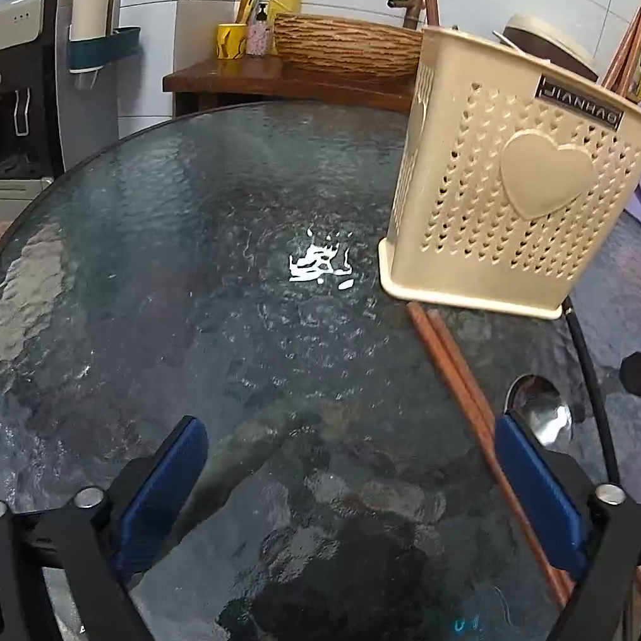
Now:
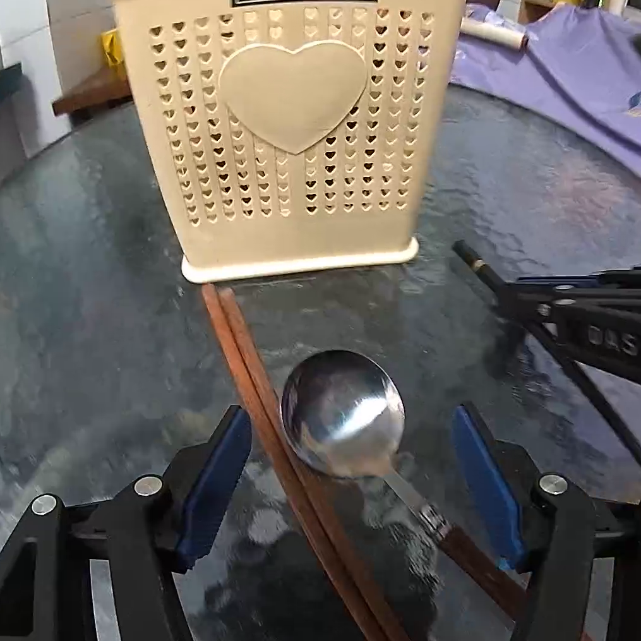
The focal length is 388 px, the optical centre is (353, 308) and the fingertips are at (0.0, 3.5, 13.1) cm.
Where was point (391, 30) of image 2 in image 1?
[616, 153]
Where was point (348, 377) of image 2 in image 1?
[543, 402]
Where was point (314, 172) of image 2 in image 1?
[529, 236]
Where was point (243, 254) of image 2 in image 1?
[445, 283]
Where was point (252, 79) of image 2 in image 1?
[525, 155]
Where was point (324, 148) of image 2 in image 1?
[544, 221]
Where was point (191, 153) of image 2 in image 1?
[453, 191]
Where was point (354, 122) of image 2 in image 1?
[569, 209]
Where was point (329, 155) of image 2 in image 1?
[544, 227]
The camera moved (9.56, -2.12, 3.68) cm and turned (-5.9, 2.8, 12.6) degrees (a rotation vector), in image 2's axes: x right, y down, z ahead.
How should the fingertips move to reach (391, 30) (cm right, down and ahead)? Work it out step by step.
In image 1: (616, 153)
Lens distortion: too large to triangulate
Depth by eye ≈ 12.0 cm
Right of the camera ≈ 1.5 cm
Down from the camera ≈ -10.6 cm
From the fingertips = (right, down, depth) - fingertips = (1.5, -10.6, 12.0) - (0.0, 3.5, 13.1) = (1.5, -14.1, -1.1) cm
Would closing now pinch that exact spot? no
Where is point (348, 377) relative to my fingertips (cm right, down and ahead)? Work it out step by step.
In image 1: (543, 402)
Lens distortion: too large to triangulate
Depth by eye ≈ 14.3 cm
Right of the camera = (x - centre x) · depth / focal length = (348 - 353) · 14.3 / 388 = -0.2 cm
Down from the camera = (y - centre y) · depth / focal length = (377 - 308) · 14.3 / 388 = 2.5 cm
From the fingertips = (right, down, depth) - fingertips = (-0.2, 2.5, 14.3) - (0.0, 3.5, 13.1) = (-0.2, -1.0, 1.2) cm
Would closing now pinch that exact spot? maybe
